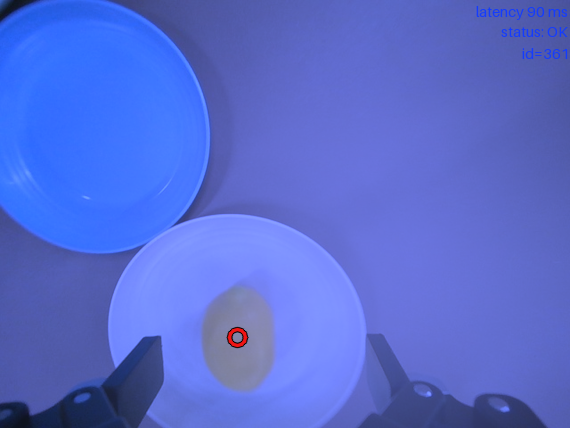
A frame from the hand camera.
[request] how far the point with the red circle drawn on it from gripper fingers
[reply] 10.2 cm.
